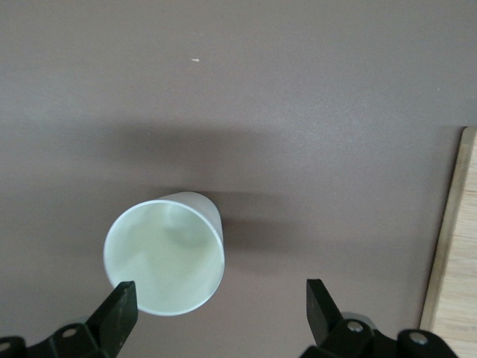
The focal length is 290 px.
**Quick one: is the cup leftward of the tool tip?**
Yes.

**What distance is the cup from the camera at in inches? Tell me briefly.**
Maybe 10.1 inches.

